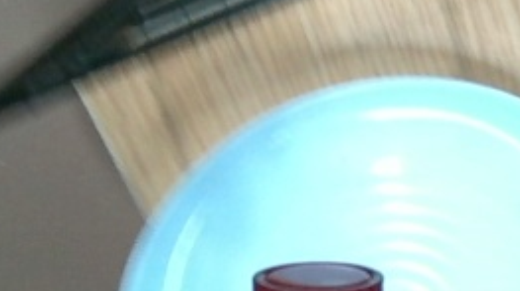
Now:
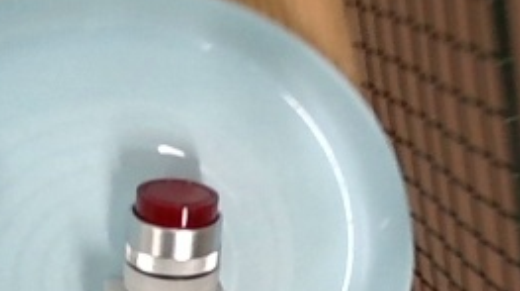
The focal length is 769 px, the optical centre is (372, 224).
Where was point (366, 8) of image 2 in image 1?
out of view
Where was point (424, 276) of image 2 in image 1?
out of view
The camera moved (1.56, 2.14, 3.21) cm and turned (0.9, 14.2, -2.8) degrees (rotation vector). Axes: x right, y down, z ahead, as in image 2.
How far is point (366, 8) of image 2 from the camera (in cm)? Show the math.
Same point in image 1: out of view, so can't triangulate
Estimated depth ≈ 22.7 cm
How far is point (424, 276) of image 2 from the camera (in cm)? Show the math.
Same point in image 1: out of view, so can't triangulate
Estimated depth ≈ 26.0 cm
